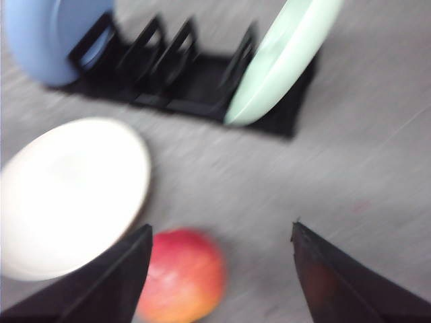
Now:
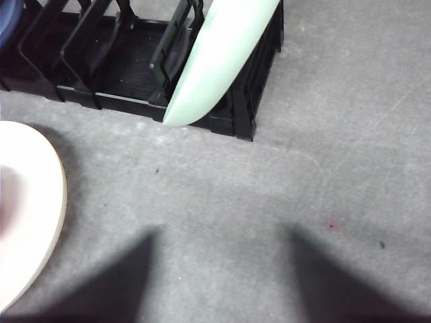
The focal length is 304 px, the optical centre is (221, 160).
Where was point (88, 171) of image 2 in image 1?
[161, 161]
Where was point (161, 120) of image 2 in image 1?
[221, 124]
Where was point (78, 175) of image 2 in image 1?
[152, 163]
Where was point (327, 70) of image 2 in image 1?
[353, 94]
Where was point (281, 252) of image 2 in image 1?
[318, 225]
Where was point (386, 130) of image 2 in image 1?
[400, 139]
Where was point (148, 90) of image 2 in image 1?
[209, 103]
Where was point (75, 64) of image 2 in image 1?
[162, 78]
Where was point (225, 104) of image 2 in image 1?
[273, 114]
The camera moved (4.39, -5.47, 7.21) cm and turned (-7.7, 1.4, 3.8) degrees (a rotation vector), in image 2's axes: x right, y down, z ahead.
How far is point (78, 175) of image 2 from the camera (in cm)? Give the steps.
Same point in image 1: (152, 163)
Lens distortion: small
Corrected for the turn = (152, 163) rotated by (7.7, -1.4, -3.8) degrees = (143, 127)
Parallax in x = 143 - 78 = 65 px
Pixels from centre = 143 - 221 = -78 px
Depth = (focal length * move right - pixels from centre * move ahead) / parallax = (304 * 4.39 - (-78) * 7.21) / 65 = (1334.56 - (-562.38)) / 65 = 1896.94 / 65 = 29.2 cm
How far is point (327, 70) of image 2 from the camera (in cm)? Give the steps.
Same point in image 1: (353, 94)
Lens distortion: small
Corrected for the turn = (353, 94) rotated by (7.7, -1.4, -3.8) degrees = (343, 42)
Parallax in y = 42 - 70 = -28 px
Pixels from centre = 42 - 160 = -118 px
Depth = (focal length * move down - pixels from centre * move ahead) / parallax = (304 * (-5.47) - (-118) * 7.21) / (-28) = (-1662.88 - (-850.78)) / (-28) = -812.1 / (-28) = 29.0 cm
